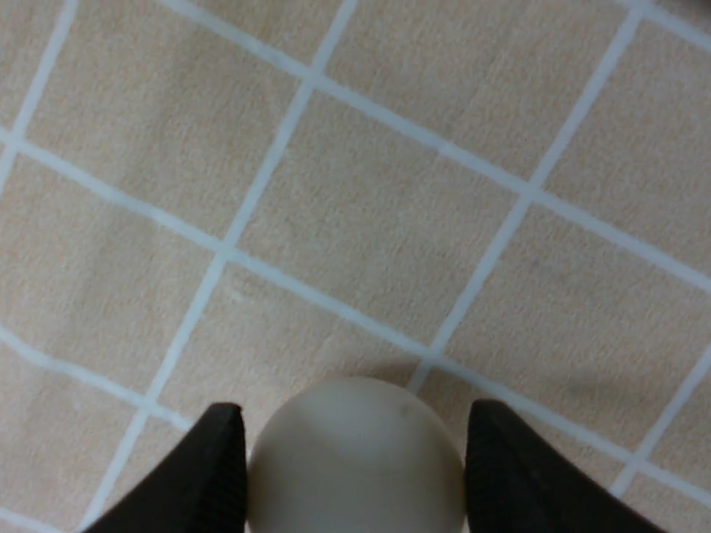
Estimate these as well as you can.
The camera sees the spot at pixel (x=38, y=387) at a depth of 143 millimetres.
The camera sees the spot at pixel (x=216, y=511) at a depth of 93 millimetres.
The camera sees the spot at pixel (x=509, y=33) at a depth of 129 millimetres.
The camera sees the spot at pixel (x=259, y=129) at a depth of 133 millimetres.
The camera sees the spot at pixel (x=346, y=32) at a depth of 130 millimetres.
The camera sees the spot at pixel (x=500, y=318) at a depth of 138 millimetres.
